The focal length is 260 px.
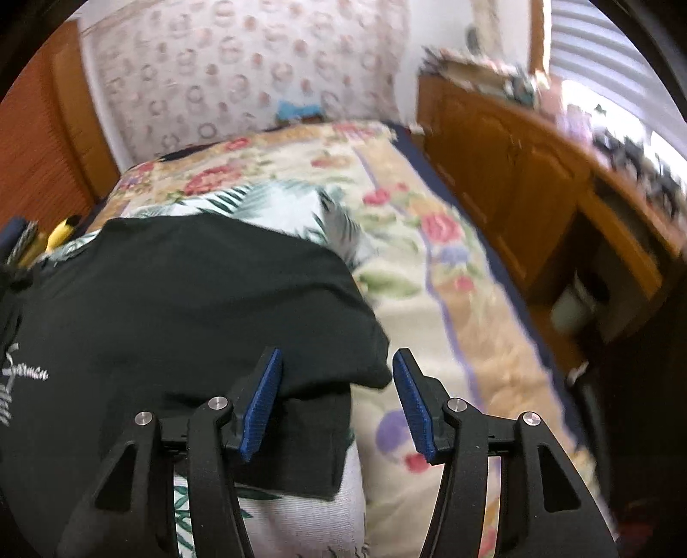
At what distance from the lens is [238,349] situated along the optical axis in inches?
5.33

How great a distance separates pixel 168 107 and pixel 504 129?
2124 millimetres

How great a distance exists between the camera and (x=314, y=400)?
0.120 m

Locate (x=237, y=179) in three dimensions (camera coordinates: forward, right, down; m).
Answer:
(0.847, -0.354, -0.375)

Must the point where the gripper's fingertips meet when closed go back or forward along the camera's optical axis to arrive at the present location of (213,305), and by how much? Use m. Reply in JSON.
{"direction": "forward", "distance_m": 0.024}

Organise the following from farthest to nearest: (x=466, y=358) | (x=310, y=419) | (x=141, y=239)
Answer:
(x=466, y=358) > (x=141, y=239) > (x=310, y=419)

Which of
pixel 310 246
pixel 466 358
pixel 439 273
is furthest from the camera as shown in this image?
pixel 439 273

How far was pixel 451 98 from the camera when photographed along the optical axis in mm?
1152

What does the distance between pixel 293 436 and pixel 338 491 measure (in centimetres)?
3.4

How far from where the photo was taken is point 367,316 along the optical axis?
168 millimetres

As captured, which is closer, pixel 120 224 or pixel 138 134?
pixel 120 224

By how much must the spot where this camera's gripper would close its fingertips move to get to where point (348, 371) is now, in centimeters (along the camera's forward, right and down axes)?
(-0.3, 0.5, 0.6)

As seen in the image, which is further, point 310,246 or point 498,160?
point 498,160

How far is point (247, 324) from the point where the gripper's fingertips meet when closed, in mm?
57

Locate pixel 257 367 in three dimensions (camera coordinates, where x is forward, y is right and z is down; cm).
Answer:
(9.9, -3.1, 3.3)

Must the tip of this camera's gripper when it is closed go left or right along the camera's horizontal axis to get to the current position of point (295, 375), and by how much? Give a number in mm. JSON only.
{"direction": "left", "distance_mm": 21}

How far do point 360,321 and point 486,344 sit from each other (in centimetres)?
35.4

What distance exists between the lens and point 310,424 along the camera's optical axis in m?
0.111

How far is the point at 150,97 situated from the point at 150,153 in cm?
48.9

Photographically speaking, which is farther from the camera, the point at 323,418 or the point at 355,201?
the point at 355,201

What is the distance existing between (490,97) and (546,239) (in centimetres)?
73.3

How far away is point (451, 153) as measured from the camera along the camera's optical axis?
138.6 cm

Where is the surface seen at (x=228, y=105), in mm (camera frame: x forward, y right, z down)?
(1449, -765, -1272)

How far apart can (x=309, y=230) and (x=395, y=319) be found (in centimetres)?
28.7

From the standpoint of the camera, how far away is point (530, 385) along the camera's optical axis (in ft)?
1.097

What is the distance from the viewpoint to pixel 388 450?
0.310m

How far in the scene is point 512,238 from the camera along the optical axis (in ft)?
3.310
